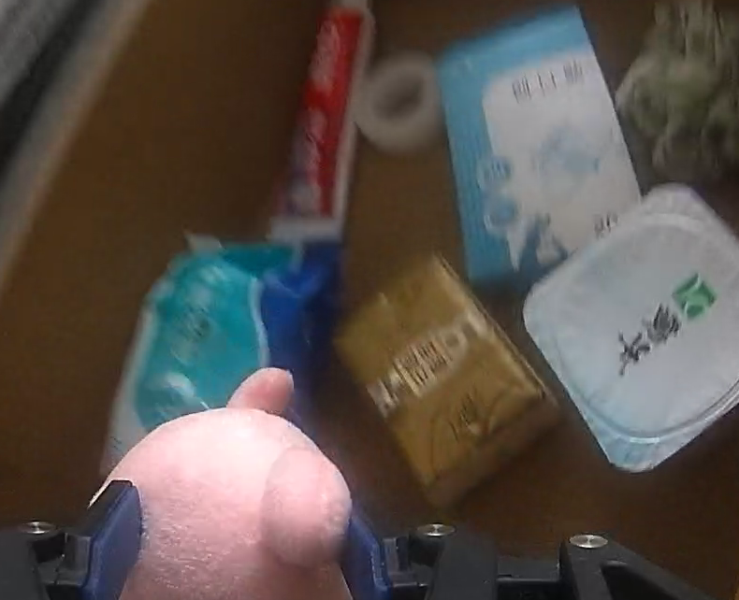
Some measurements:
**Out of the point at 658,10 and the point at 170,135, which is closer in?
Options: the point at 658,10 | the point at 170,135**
the point at 658,10

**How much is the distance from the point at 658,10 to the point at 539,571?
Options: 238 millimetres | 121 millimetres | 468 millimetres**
238 millimetres

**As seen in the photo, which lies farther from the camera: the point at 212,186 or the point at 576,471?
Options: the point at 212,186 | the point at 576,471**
the point at 212,186

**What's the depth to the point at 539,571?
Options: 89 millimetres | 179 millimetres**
89 millimetres

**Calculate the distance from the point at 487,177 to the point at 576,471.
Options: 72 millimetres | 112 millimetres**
112 millimetres

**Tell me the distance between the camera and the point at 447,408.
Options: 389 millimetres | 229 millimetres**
229 millimetres

